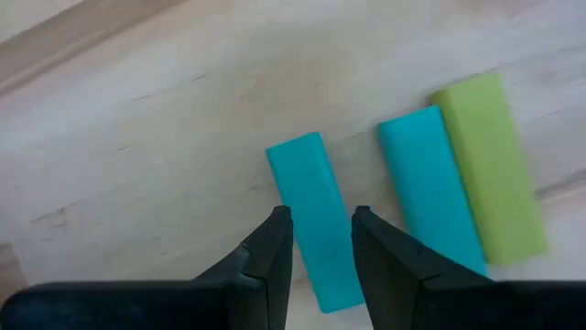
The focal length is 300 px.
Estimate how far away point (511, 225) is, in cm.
11.8
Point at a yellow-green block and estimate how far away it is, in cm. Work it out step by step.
Pixel: (505, 205)
Edges: (464, 81), (523, 259)
Apparent span = √((523 - 464)² + (259 - 81)²) = 188 px
Actual span ≈ 7.5 cm
Distance = focal length · actual span / apparent span = 300 · 7.5 / 188 = 12.0 cm
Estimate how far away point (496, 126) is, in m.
0.116
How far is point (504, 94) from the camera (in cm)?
11.6
